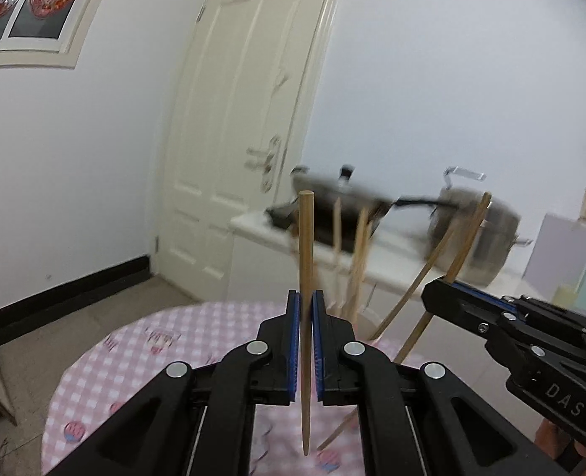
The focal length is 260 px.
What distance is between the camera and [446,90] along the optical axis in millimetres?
752

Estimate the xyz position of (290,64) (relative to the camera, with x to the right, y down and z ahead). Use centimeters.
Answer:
(-2.0, -76.9, 96.8)

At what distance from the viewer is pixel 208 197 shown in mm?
1302

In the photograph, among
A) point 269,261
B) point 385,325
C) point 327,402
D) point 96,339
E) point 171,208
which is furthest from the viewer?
point 171,208

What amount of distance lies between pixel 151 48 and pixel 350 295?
5.350 feet

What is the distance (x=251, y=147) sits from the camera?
3.728 ft

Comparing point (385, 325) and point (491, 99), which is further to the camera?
point (491, 99)

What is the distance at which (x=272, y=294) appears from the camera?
650mm

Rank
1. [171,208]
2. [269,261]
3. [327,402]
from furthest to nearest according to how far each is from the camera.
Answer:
1. [171,208]
2. [269,261]
3. [327,402]

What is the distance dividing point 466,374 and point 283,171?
997 mm

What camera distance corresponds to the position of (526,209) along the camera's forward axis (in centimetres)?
71.4

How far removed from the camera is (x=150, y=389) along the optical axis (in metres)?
0.057

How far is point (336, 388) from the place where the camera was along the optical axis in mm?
65

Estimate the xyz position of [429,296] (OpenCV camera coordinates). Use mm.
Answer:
(70, 30, 119)

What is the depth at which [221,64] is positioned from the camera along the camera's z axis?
43.78 inches

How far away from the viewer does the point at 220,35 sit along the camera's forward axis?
1076mm

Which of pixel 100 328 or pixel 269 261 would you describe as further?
pixel 100 328

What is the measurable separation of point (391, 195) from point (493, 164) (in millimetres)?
444

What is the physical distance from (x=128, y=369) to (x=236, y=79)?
127.2 centimetres

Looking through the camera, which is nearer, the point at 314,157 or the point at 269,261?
the point at 269,261

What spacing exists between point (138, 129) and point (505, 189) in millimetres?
1846

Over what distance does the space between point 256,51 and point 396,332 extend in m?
1.297

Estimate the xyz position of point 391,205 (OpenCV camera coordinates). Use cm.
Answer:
(25.8, -8.4, 64.5)
